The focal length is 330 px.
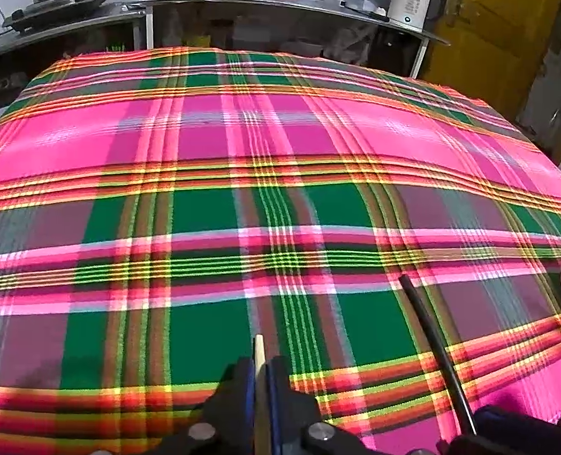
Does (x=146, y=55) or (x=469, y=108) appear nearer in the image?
(x=146, y=55)

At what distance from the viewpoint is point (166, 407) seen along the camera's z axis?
0.337 feet

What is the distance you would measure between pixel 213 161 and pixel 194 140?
0.098 feet

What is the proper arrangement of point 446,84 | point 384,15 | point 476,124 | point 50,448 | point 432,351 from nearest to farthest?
point 50,448
point 432,351
point 476,124
point 384,15
point 446,84

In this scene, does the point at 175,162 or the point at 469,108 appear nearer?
the point at 175,162

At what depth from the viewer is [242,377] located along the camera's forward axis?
0.321ft

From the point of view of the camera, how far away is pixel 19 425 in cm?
8.1

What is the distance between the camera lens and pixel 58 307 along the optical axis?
121mm

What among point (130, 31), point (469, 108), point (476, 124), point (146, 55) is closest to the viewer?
point (146, 55)

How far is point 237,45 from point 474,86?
113.7 centimetres

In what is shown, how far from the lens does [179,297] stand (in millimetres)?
136

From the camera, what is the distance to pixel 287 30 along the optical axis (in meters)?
1.24

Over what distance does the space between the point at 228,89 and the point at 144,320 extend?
0.808ft

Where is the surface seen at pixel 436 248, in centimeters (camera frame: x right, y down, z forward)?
(9.5, 1.0, 18.5)

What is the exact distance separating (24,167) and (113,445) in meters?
0.20

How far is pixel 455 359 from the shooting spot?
0.448 feet

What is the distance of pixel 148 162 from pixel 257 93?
0.472 ft

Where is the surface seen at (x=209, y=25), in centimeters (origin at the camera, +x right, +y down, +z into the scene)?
(-26.5, -83.2, 113.1)

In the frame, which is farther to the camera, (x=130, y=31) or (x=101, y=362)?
(x=130, y=31)

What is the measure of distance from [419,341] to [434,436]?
0.05m

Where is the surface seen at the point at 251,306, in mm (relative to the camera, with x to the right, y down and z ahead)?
(-13, 34, 139)

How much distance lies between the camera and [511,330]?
15.4cm

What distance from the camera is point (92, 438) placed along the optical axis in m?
0.09
